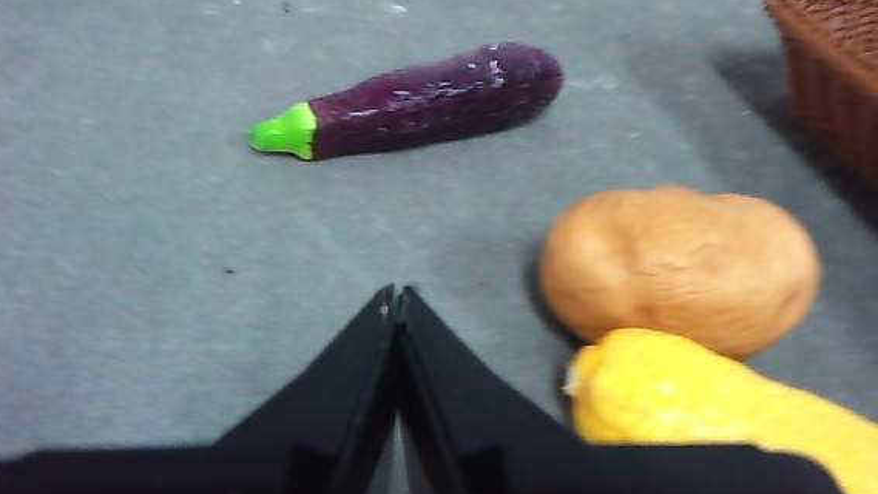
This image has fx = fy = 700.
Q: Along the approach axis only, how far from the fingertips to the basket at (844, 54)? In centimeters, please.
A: About 23.2 centimeters.
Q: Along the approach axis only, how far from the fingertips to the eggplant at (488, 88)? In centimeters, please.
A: About 22.8 centimeters.
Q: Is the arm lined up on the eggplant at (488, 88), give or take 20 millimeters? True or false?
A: False.
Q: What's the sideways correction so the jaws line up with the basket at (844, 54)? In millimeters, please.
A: Right: 223 millimeters.
